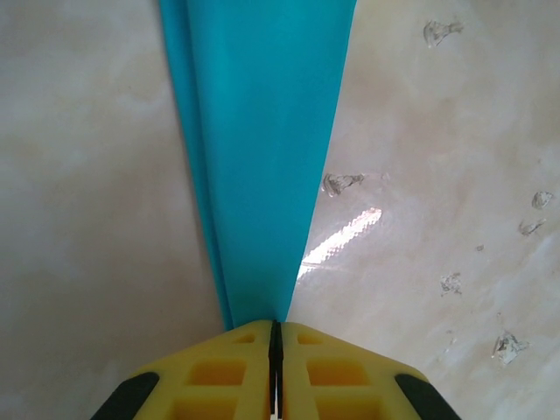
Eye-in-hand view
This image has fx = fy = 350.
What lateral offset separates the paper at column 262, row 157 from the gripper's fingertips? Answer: 0.004 metres to the left
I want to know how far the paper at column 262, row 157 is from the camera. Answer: approximately 0.088 metres
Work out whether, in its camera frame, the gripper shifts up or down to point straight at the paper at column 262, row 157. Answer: up
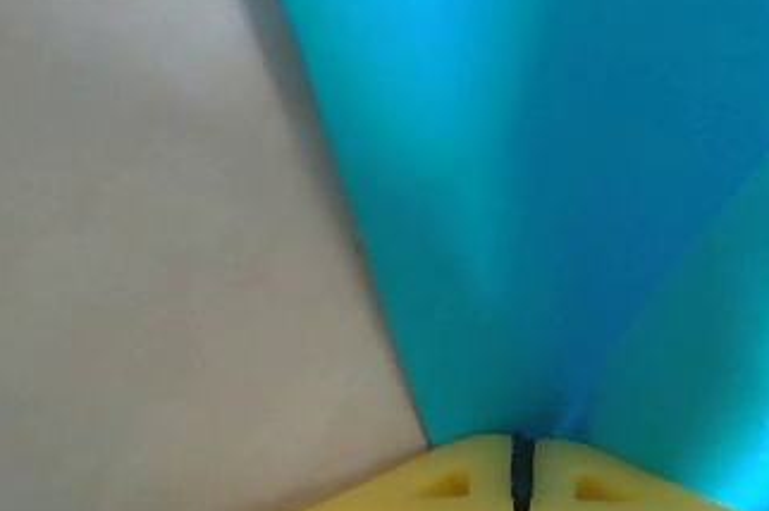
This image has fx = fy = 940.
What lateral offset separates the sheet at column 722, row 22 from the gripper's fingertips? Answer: 0.015 metres to the right
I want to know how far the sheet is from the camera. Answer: approximately 0.071 metres
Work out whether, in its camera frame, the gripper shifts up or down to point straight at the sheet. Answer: up
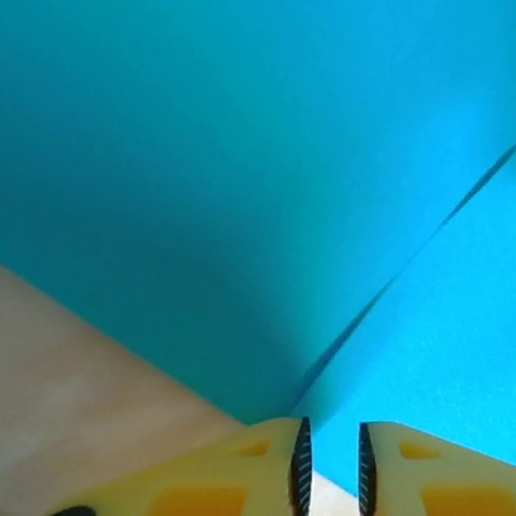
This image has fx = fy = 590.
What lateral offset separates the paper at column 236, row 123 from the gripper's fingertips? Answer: 0.014 metres to the left
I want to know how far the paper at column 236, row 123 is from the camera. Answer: approximately 0.080 metres
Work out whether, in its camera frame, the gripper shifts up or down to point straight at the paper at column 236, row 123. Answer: up
